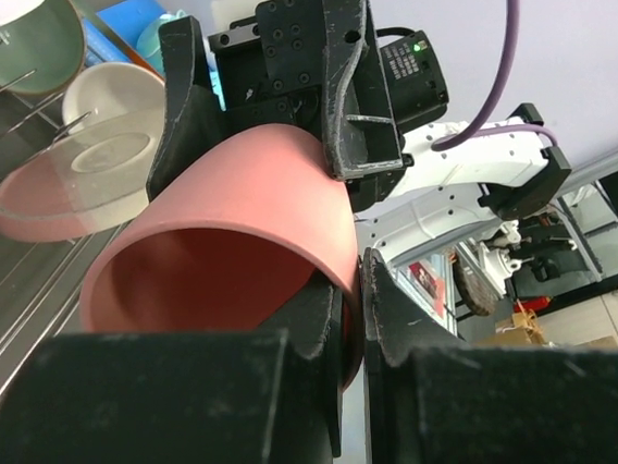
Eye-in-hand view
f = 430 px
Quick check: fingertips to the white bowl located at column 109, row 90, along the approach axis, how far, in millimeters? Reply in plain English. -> The fingertips would draw level with the white bowl located at column 109, row 90 after a forward move of 306 mm.
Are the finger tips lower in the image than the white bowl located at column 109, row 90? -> Yes.
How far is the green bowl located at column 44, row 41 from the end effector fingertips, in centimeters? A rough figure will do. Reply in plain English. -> Measured from the fingertips, the green bowl located at column 44, row 41 is 45 cm away.
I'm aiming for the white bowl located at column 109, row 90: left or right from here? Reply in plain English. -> To reach the white bowl located at column 109, row 90, the hand has to go left.
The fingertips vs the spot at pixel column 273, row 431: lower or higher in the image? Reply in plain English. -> In the image, the fingertips appear higher than the spot at pixel column 273, row 431.
